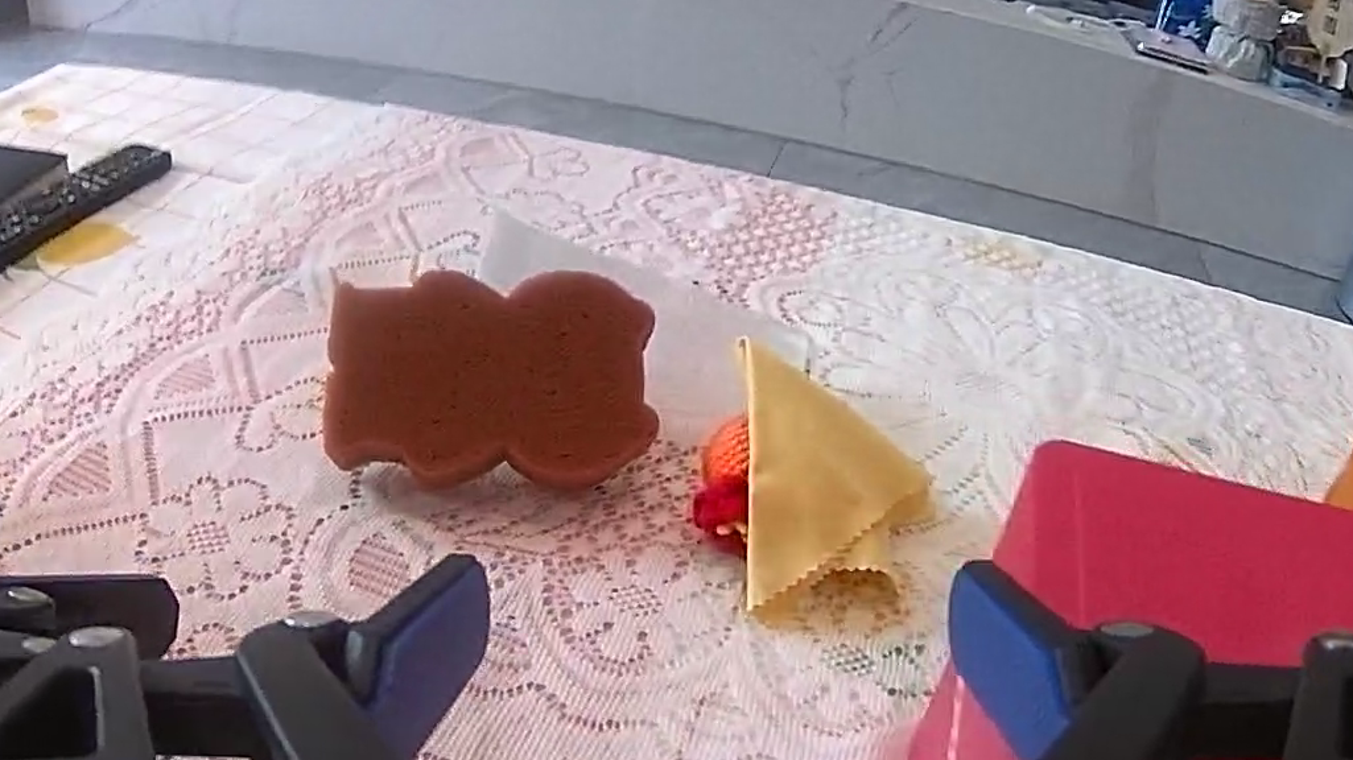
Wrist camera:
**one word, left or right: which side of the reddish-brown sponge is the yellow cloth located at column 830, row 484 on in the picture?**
right

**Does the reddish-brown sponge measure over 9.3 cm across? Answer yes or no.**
no

